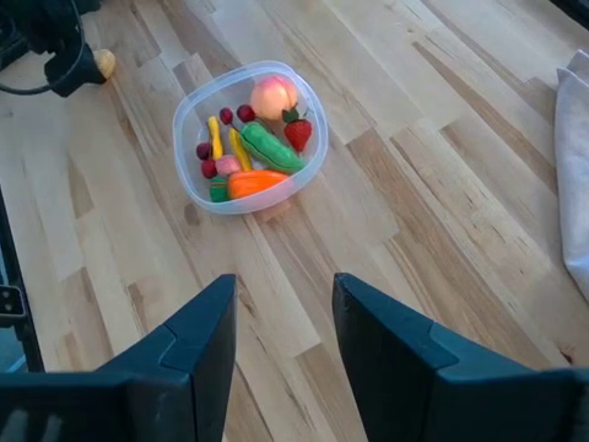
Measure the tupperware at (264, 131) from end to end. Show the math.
Real span ≈ 18.7 cm
Edges: (179, 174), (319, 104)
Span in the image = sqrt((319 - 179)^2 + (174 - 104)^2) = 157 px
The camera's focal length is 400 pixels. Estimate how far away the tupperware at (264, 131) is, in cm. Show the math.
Depth = focal length * real span / span in the image = 400 * 18.7 / 157 = 47.6 cm
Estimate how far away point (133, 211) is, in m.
0.520
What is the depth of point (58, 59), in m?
0.484
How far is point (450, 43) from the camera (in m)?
0.470
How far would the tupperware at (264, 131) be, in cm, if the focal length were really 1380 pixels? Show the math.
Depth = focal length * real span / span in the image = 1380 * 18.7 / 157 = 164.4 cm
